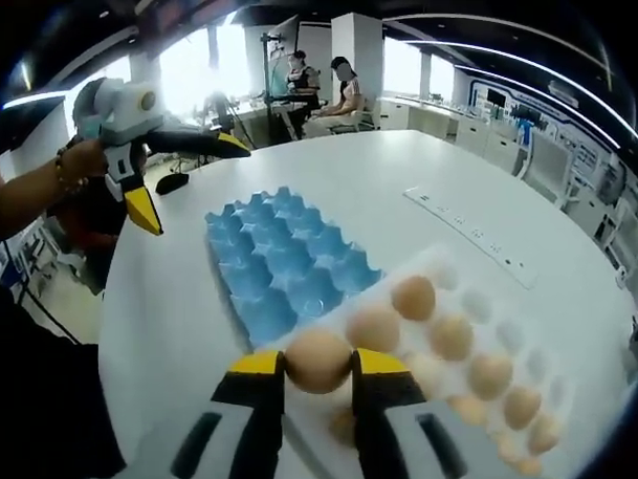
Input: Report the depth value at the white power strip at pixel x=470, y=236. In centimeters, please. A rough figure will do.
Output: In this image, the depth of the white power strip at pixel x=470, y=236 is roughly 30 cm.
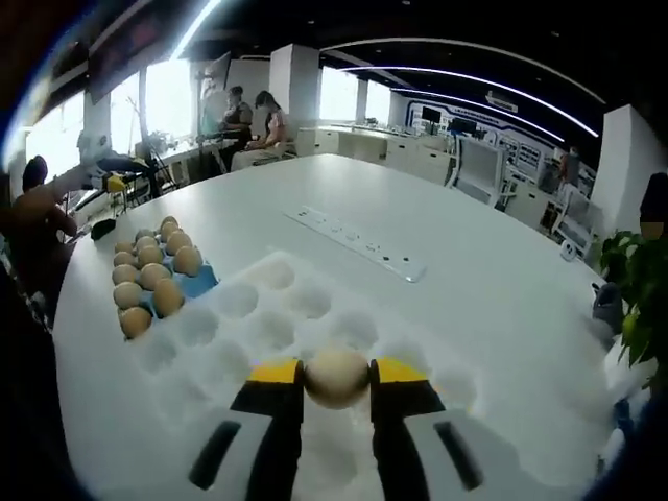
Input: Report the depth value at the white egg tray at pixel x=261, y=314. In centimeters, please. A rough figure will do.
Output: In this image, the depth of the white egg tray at pixel x=261, y=314 is roughly 19 cm.
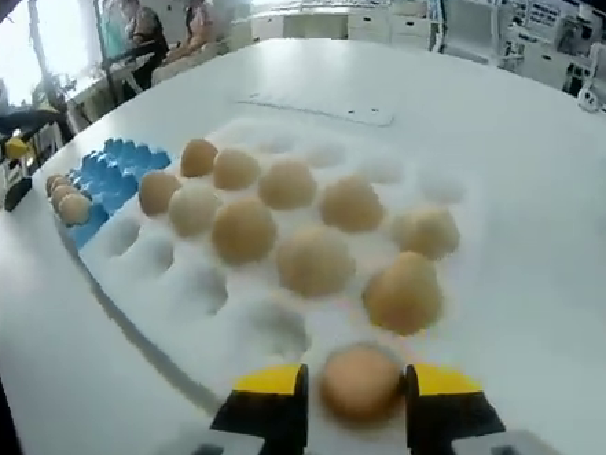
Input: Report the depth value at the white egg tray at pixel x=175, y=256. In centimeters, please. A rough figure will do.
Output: In this image, the depth of the white egg tray at pixel x=175, y=256 is roughly 19 cm.
